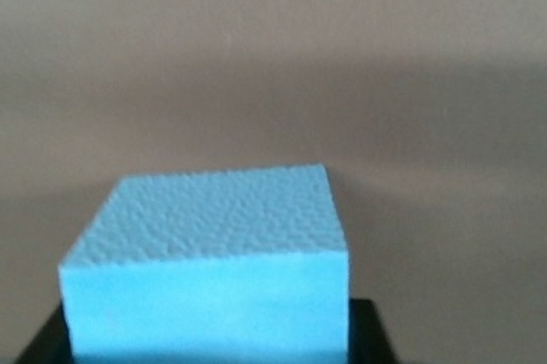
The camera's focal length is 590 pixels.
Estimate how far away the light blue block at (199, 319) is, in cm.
12.3
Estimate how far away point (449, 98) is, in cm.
17.0
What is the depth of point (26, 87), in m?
0.169
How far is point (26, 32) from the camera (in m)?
0.166
